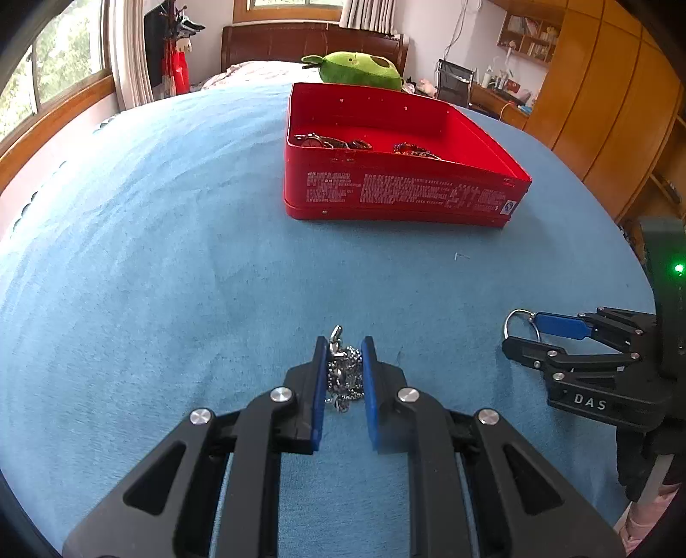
The real-world distance between the spot at (271, 323) and the spot at (551, 148) is approximately 220.1 centimeters.
Of the spot at (136, 333) and the spot at (389, 159), the one with the larger depth is the spot at (389, 159).
The spot at (418, 310) and the spot at (136, 271) sit about 22.0 centimeters from each other.
In the comparison between the spot at (551, 148) and the spot at (418, 310), the closer to the camera is the spot at (418, 310).
The scene depth at the spot at (271, 323) is 15.9 centimeters.
The camera sees the spot at (540, 386) at a depth of 15.5 centimeters.
